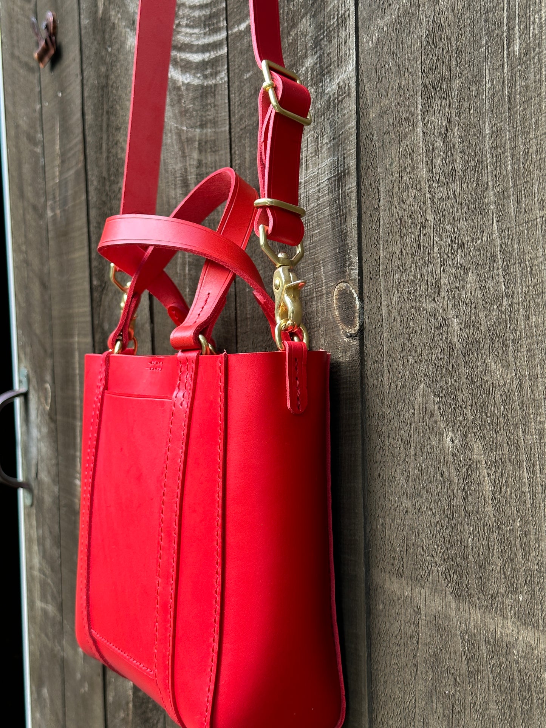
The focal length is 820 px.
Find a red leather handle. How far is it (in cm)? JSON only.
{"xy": [175, 241], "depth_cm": 50.9}
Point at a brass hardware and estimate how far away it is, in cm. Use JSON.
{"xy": [286, 290], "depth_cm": 49.5}
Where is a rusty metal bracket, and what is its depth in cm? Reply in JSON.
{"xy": [47, 39], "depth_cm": 82.6}
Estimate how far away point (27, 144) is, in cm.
88.4
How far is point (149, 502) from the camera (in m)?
0.517
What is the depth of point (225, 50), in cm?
62.7
